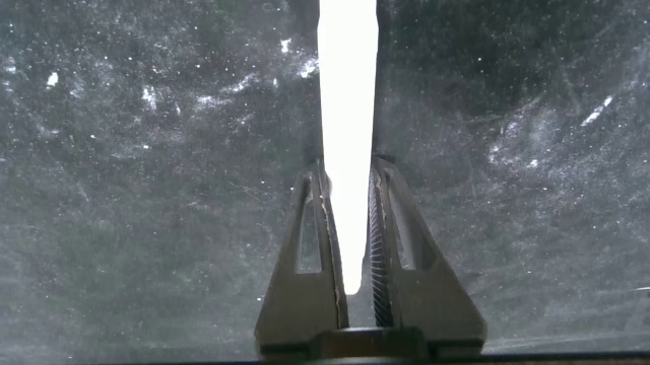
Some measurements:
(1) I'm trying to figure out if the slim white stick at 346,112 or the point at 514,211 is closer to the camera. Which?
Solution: the slim white stick at 346,112
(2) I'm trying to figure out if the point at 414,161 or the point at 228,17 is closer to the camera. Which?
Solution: the point at 228,17
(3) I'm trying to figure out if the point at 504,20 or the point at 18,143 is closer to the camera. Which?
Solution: the point at 504,20
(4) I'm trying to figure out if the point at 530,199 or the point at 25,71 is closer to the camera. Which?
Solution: the point at 25,71
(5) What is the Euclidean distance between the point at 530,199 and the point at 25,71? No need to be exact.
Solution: 187 mm
